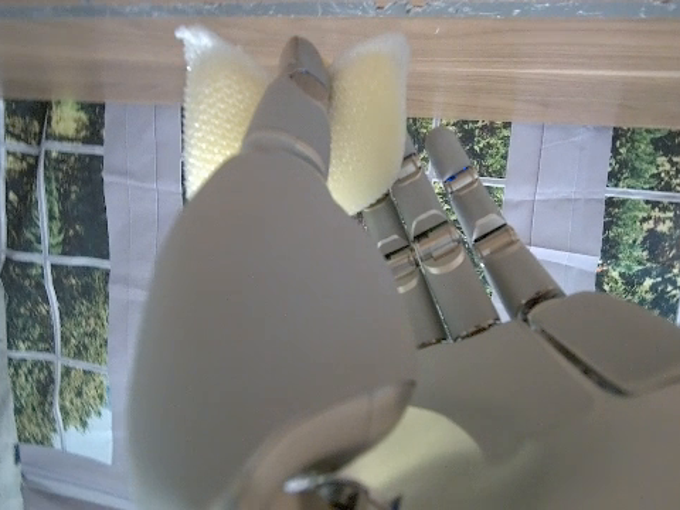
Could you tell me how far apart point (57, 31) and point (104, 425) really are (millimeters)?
657
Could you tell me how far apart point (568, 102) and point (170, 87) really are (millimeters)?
553
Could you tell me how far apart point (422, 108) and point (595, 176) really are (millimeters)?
281
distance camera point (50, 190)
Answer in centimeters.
66.4
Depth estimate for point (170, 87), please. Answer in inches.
19.7
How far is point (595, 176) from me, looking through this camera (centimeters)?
44.7
